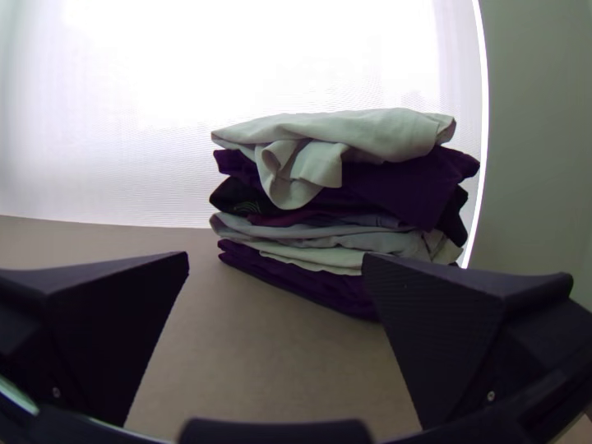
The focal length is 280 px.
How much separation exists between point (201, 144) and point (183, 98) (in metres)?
0.12

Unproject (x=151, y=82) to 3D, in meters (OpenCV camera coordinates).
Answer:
(-0.333, -0.316, 0.533)

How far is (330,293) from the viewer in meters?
0.31

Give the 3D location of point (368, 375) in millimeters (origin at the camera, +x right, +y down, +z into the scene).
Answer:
(67, 140, 223)

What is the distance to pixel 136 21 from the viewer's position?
1.543 ft

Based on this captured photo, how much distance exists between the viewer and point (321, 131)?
266 millimetres

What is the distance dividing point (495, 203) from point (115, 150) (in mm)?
979

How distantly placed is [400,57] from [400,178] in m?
0.50

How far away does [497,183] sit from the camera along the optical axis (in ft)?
1.95

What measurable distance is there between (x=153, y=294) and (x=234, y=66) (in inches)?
23.49

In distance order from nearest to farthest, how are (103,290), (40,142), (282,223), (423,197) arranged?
1. (103,290)
2. (423,197)
3. (282,223)
4. (40,142)

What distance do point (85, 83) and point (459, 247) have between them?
84.2 centimetres

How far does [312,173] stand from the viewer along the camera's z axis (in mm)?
261

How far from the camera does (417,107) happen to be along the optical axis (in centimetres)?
60.5

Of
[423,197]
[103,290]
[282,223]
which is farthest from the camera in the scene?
[282,223]

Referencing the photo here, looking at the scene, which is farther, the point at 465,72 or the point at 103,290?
the point at 465,72

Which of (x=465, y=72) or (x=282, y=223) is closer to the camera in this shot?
(x=282, y=223)

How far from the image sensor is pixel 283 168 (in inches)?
11.82

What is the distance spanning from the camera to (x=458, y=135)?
2.082 ft

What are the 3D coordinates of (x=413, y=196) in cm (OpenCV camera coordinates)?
(10.6, -2.0, 24.0)

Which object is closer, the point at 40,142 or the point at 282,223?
the point at 282,223

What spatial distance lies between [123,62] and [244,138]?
18.40 inches

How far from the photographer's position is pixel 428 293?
6.5cm
